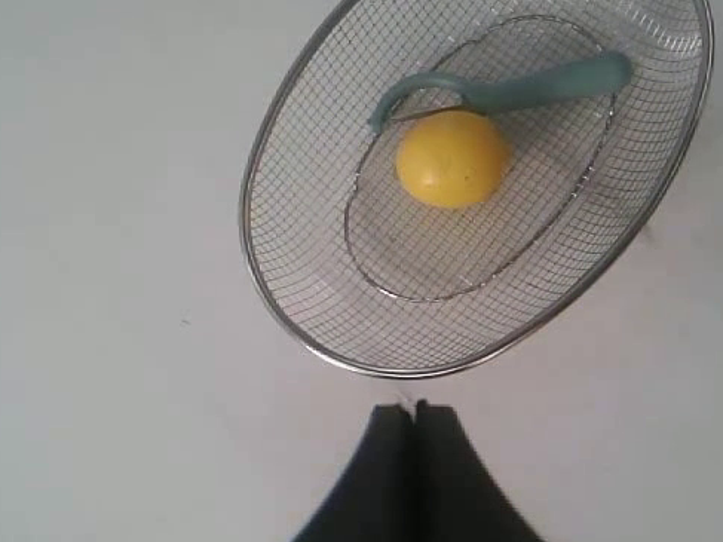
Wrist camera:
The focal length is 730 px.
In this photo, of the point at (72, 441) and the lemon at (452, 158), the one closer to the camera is the lemon at (452, 158).
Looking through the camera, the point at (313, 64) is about 42.3 centimeters away.
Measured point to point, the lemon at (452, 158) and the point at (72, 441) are 30.5 centimeters apart.
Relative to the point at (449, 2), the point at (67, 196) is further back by 8.4 centimeters.
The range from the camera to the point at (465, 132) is 40.2 centimeters.
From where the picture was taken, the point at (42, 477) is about 48.8 centimeters away.
